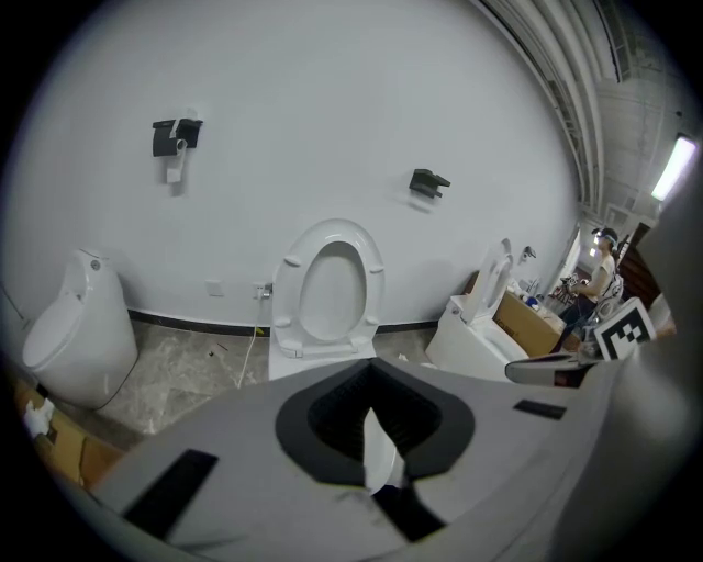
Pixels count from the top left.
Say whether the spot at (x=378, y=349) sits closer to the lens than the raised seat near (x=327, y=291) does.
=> Nope
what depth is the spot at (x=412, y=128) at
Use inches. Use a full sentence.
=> The spot at (x=412, y=128) has a depth from the camera of 23.0 inches.
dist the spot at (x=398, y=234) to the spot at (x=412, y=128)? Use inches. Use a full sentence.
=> The direct distance between the spot at (x=398, y=234) and the spot at (x=412, y=128) works out to 20.5 inches.
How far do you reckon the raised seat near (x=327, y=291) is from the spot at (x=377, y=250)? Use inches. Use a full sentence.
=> The actual distance between the raised seat near (x=327, y=291) and the spot at (x=377, y=250) is close to 8.1 inches.
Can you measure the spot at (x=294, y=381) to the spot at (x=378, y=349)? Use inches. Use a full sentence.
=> A straight line from the spot at (x=294, y=381) to the spot at (x=378, y=349) would be 44.5 inches long.
